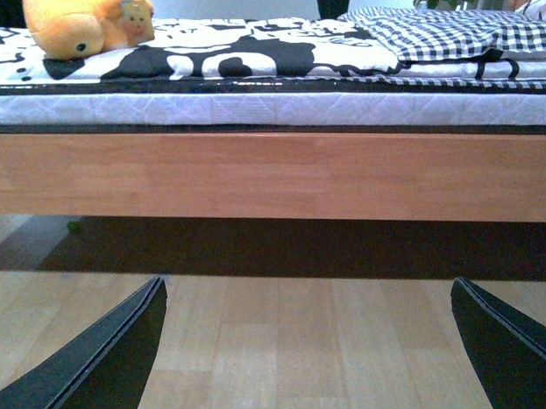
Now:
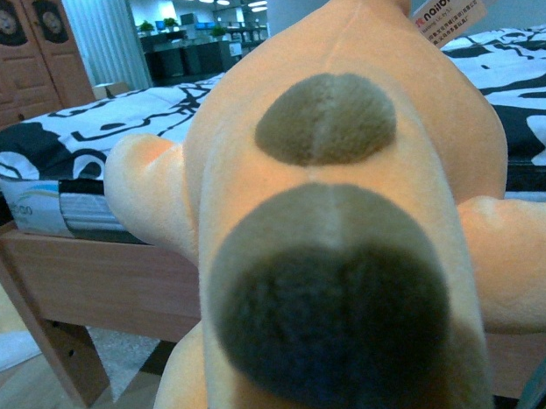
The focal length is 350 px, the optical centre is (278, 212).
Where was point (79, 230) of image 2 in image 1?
out of view
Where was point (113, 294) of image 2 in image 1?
out of view
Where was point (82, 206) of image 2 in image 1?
out of view
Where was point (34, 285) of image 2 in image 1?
out of view
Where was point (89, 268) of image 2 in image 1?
out of view
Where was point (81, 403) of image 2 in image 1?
out of view
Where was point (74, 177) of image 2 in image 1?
out of view
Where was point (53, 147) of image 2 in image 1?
out of view
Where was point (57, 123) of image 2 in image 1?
out of view
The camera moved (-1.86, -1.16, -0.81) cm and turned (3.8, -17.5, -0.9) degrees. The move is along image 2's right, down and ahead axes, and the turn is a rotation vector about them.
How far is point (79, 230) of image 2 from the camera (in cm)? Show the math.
Match in image 1: out of view, so can't triangulate
Estimated depth ≈ 48.8 cm
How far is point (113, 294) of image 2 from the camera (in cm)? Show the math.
Match in image 1: out of view, so can't triangulate
Estimated depth ≈ 52.7 cm
